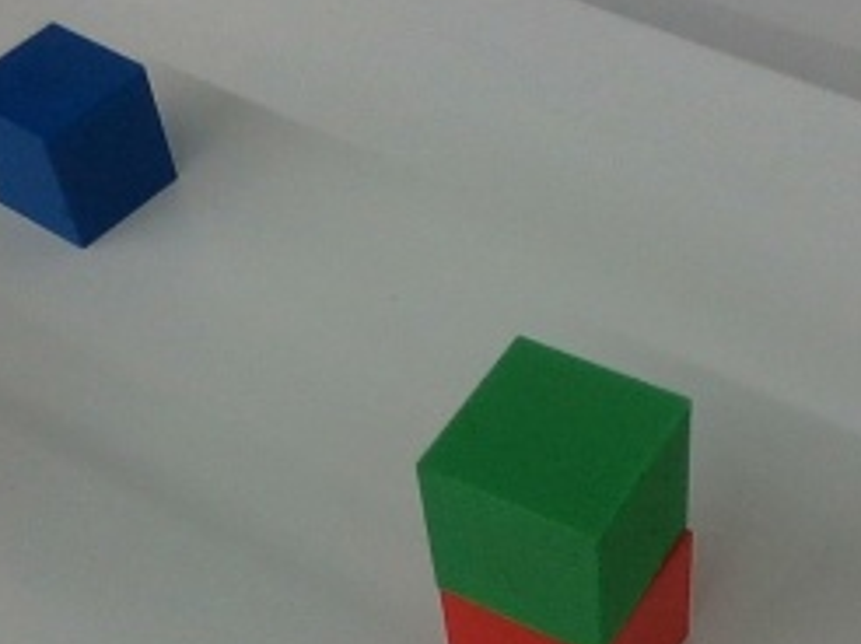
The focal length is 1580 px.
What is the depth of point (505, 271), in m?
0.579
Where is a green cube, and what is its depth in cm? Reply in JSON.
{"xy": [554, 467], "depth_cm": 38.2}
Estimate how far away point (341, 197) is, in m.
0.609
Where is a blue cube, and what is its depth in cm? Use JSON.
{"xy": [57, 106], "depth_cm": 56.1}
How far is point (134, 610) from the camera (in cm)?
50.0
